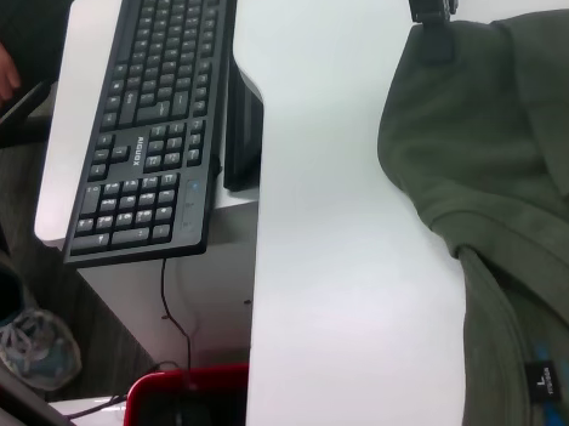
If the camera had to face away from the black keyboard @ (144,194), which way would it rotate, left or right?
right

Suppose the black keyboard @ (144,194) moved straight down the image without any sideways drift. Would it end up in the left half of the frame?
yes

